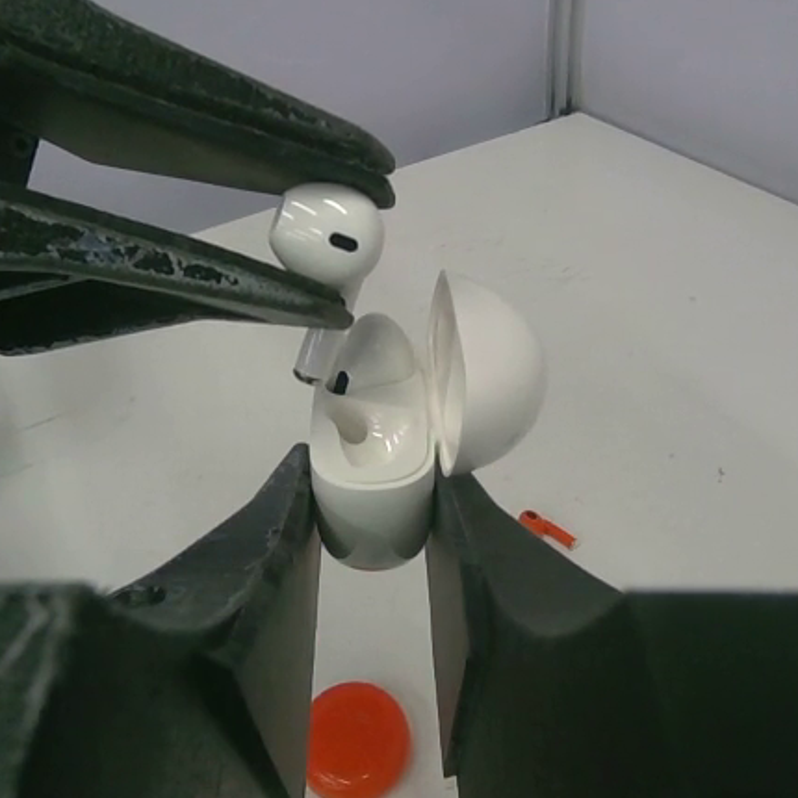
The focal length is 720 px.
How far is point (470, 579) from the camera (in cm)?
8.3
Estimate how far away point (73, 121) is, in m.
0.100
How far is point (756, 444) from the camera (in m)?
0.425
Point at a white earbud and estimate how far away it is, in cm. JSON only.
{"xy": [329, 231], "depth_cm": 10.2}
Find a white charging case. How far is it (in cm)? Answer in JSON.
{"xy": [399, 416], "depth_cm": 12.1}
